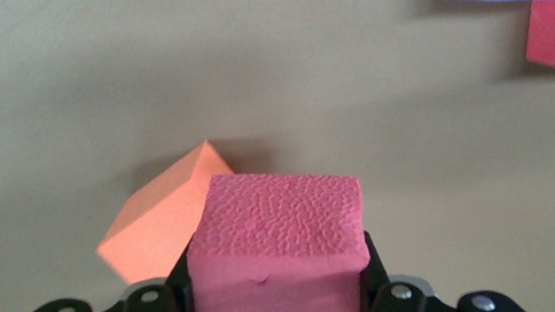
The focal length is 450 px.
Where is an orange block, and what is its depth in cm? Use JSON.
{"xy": [154, 226], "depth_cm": 22.4}
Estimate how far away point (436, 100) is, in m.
0.28
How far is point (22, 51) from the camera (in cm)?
25.2
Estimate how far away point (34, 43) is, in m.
0.25
